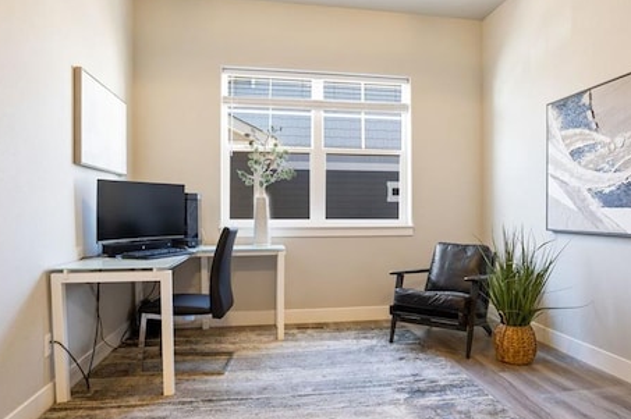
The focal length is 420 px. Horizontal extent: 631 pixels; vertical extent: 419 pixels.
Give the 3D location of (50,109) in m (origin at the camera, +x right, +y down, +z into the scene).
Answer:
(-1.45, -0.55, 2.48)

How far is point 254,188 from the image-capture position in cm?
407

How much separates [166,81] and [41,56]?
5.39 feet

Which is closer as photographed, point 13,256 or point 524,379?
point 13,256

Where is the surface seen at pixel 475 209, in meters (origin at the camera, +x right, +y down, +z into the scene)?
(1.68, 0.00, 4.31)

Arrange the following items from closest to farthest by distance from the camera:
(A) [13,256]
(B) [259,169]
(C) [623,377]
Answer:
(A) [13,256] < (C) [623,377] < (B) [259,169]

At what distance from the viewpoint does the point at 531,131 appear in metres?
3.46

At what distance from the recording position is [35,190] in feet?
7.58

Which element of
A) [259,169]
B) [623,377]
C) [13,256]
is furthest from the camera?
[259,169]

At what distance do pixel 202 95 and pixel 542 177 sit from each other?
306cm

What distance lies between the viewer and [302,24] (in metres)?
4.09

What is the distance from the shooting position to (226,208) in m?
4.11

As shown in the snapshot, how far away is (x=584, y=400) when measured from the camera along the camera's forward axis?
2278mm

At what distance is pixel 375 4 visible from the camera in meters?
4.02

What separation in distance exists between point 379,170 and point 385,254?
855 mm

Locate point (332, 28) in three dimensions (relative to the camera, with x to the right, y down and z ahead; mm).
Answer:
(174, -1753, 4120)

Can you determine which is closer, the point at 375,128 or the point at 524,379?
the point at 524,379

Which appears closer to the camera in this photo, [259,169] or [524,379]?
[524,379]

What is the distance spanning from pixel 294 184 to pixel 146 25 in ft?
6.35

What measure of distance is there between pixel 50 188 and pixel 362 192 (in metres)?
2.66

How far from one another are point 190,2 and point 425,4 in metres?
2.19

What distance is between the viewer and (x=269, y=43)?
4056 millimetres

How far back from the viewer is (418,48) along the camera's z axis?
421cm
